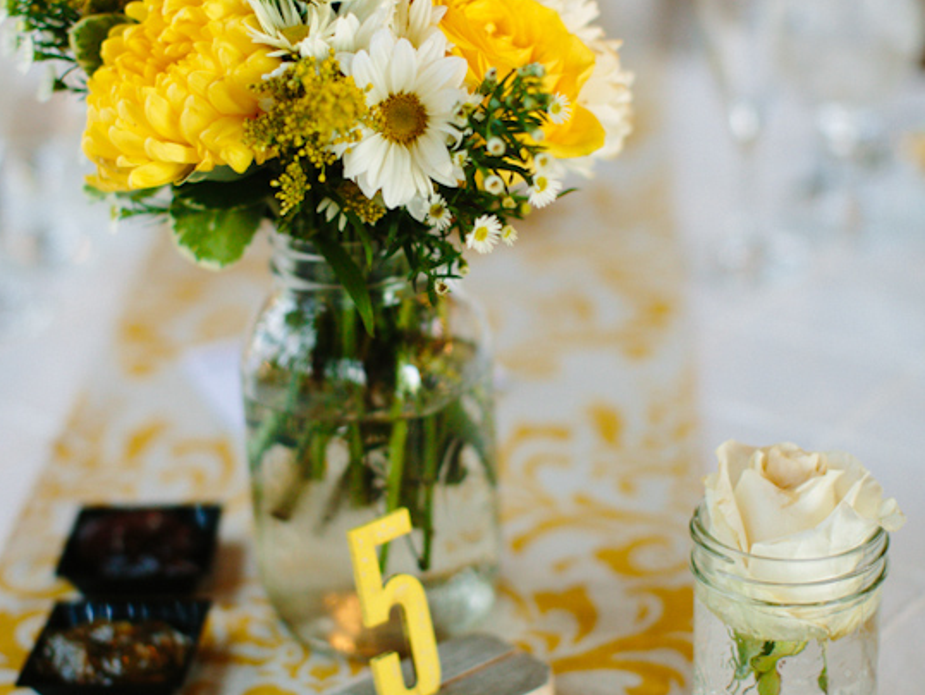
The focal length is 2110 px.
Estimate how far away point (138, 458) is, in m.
0.94
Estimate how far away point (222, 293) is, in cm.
112.5
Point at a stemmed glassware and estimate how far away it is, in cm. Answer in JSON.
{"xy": [740, 69], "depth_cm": 107.2}
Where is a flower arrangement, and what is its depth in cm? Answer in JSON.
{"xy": [349, 166], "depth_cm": 67.1}
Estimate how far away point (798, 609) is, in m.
0.68
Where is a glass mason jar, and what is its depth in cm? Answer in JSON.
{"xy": [370, 449], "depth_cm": 75.6}
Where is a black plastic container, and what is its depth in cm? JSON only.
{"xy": [114, 652], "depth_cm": 76.3}
